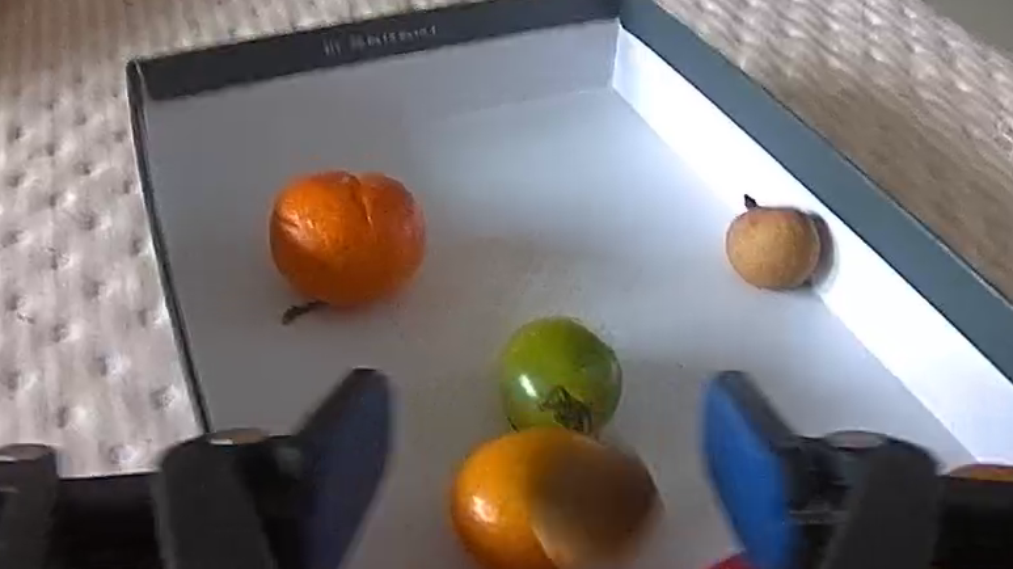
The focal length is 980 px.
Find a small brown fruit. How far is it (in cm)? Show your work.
Position in the image: (771, 247)
Endpoints: (725, 243), (832, 254)
Span in the image = sqrt((832 - 725)**2 + (254 - 243)**2) = 108 px
Actual span ~ 3.0 cm
Distance = focal length * actual span / span in the image = 980 * 3.0 / 108 = 27.2 cm
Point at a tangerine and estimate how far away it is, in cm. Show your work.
Position in the image: (345, 235)
Endpoints: (269, 241), (425, 241)
Span in the image = 425 - 269 = 156 px
Actual span ~ 4.0 cm
Distance = focal length * actual span / span in the image = 980 * 4.0 / 156 = 25.1 cm
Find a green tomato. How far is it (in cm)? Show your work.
Position in the image: (561, 376)
Endpoints: (498, 370), (622, 380)
Span in the image = sqrt((622 - 498)**2 + (380 - 370)**2) = 124 px
Actual span ~ 2.7 cm
Distance = focal length * actual span / span in the image = 980 * 2.7 / 124 = 21.3 cm
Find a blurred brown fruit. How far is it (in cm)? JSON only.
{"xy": [603, 506], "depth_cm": 17.6}
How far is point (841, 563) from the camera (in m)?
0.08
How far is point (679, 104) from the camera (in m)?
0.32
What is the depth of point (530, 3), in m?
0.33
